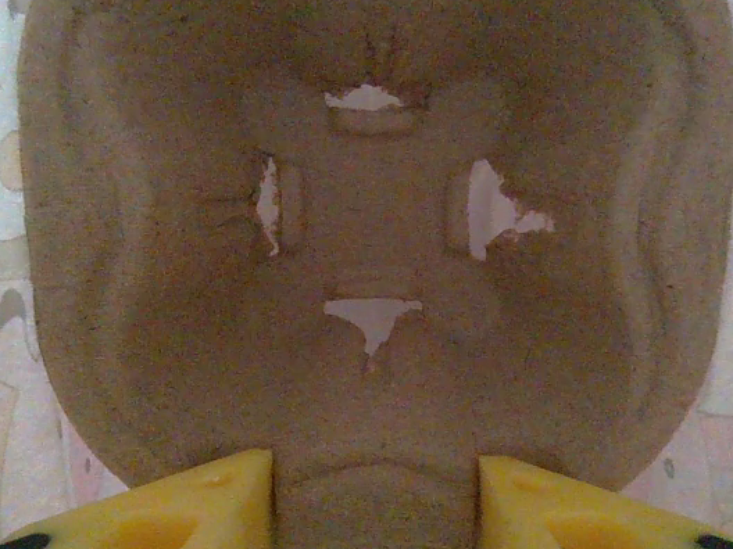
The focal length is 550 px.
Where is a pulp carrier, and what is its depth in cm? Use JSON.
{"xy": [372, 210], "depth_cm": 12.4}
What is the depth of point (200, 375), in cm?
9.5
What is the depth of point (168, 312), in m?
0.09
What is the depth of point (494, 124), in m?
0.12
